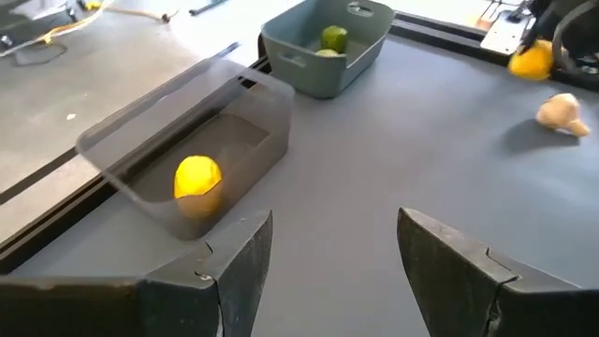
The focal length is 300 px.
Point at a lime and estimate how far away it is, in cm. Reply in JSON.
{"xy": [333, 40], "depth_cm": 49.3}
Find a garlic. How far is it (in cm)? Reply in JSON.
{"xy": [558, 115], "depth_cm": 38.8}
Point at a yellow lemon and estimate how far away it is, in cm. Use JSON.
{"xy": [198, 176], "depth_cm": 30.1}
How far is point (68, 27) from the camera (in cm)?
223.1
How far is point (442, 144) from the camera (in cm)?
39.1
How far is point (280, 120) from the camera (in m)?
0.338
